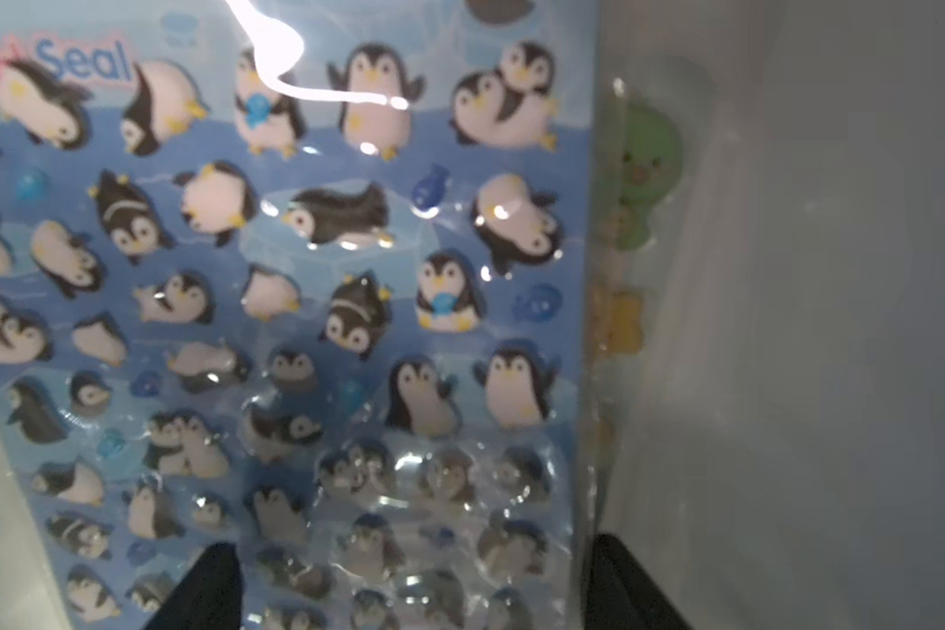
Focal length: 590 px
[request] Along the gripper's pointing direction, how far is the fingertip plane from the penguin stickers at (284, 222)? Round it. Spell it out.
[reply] One centimetre
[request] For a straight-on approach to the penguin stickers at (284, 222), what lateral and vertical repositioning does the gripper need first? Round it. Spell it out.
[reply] Left by two centimetres, up by six centimetres
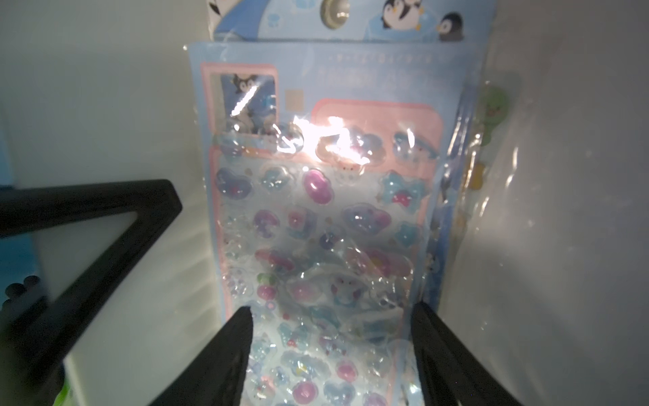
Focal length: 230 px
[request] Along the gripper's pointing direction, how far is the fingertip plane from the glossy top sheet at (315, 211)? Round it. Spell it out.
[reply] Two centimetres
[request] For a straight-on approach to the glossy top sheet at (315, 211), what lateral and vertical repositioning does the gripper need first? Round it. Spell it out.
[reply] Left by one centimetre, up by four centimetres
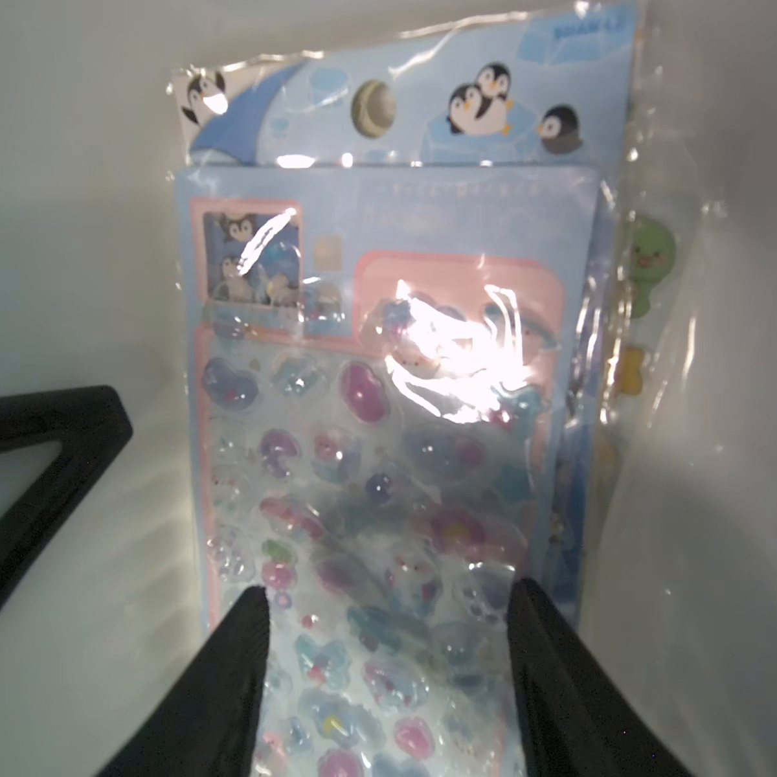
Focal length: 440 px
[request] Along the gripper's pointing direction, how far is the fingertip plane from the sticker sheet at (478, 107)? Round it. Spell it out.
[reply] Three centimetres
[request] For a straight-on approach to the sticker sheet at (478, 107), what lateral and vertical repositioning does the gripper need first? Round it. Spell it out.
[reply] Right by one centimetre, up by nine centimetres
